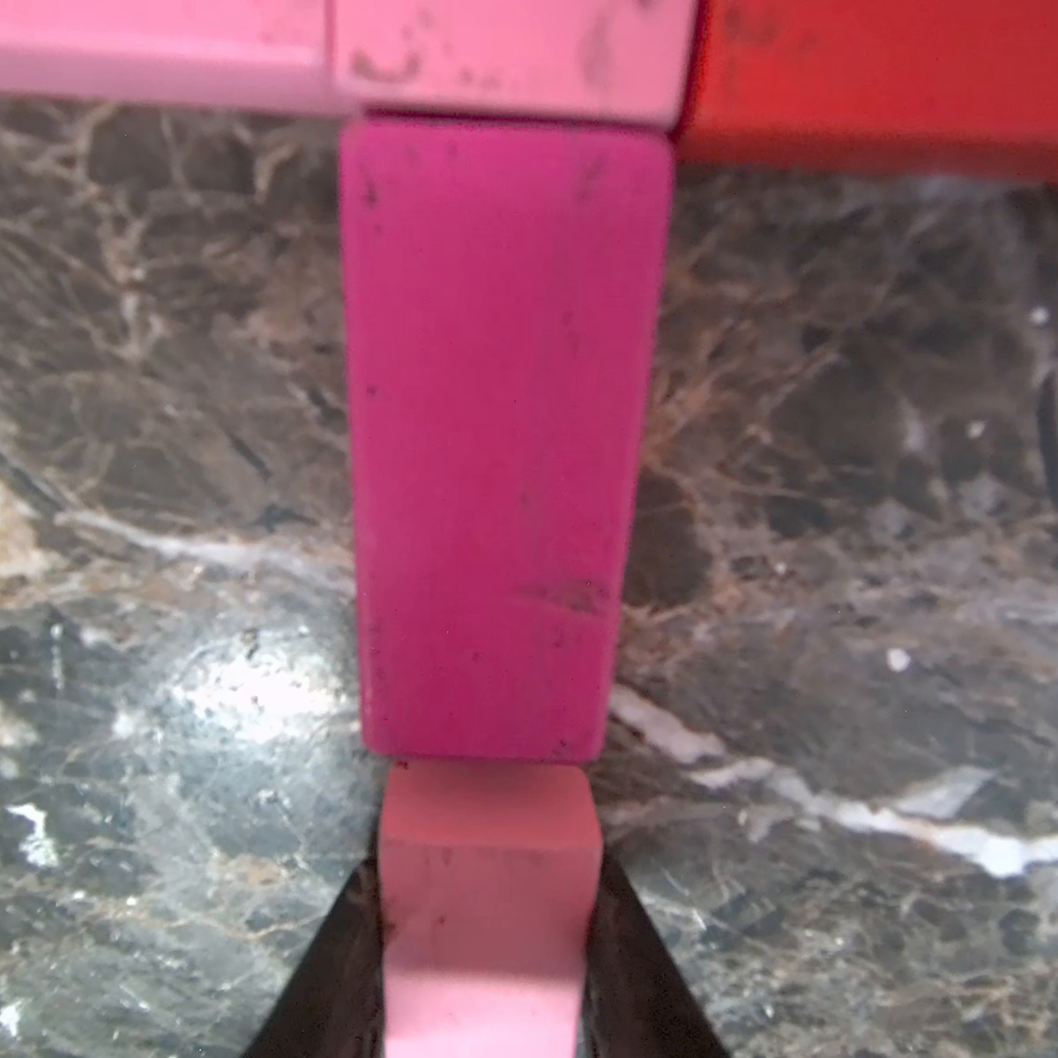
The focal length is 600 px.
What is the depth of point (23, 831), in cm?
9.5
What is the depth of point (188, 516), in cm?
7.7
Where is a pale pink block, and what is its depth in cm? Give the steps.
Pixel: (489, 831)
Edge pixels: (383, 909), (592, 909)
Span in pixels = 592 - 383 = 209 px
True span ≈ 2.8 cm
Distance from the camera = focal length · true span / span in pixels = 600 · 2.8 / 209 = 8.0 cm
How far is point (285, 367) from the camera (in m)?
0.071
